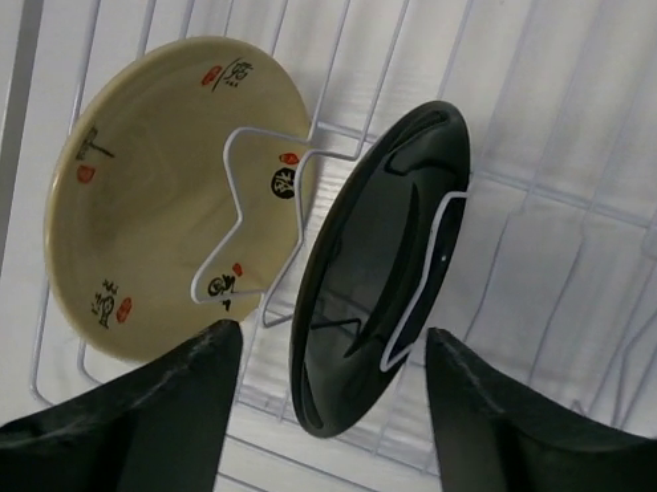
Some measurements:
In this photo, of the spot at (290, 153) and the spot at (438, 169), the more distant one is the spot at (290, 153).
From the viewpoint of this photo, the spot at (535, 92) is 27.0 centimetres away.
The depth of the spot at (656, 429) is 27.3 centimetres.
